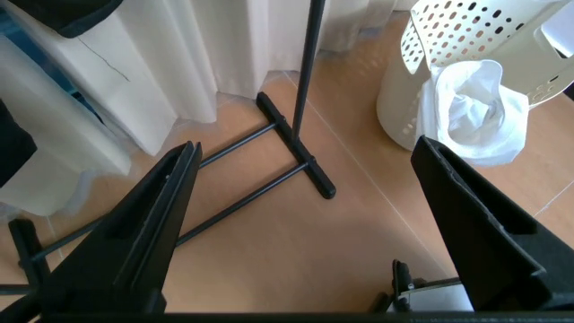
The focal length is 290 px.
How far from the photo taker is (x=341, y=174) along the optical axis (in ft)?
2.930

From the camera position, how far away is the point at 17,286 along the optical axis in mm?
689

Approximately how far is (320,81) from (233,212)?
0.541 m

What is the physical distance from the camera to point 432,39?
2.968 ft

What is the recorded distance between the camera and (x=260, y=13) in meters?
0.715

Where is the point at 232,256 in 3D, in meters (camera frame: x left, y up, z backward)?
(0.135, -0.256, -0.791)

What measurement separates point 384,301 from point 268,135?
0.567 m

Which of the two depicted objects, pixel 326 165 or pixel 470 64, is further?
pixel 326 165

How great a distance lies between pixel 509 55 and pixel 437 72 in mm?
409

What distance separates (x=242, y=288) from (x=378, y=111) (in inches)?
26.22

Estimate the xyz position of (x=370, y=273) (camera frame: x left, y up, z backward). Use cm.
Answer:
(-23.5, -30.0, -78.4)

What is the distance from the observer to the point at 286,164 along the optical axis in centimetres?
89.9

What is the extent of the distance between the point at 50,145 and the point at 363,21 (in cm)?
101.9

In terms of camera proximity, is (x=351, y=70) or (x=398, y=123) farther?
(x=351, y=70)

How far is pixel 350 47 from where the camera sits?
3.409ft

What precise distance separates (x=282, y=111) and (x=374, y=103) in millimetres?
318

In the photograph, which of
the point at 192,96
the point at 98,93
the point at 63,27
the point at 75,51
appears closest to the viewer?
the point at 63,27

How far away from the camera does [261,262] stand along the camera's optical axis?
2.582 feet

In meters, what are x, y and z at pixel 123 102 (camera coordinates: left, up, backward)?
(0.347, 0.126, -0.639)

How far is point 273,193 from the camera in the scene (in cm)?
86.3

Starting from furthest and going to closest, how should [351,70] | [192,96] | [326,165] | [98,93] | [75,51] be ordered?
[351,70]
[326,165]
[192,96]
[98,93]
[75,51]

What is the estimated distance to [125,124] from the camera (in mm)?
675

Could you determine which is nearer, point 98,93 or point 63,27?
point 63,27
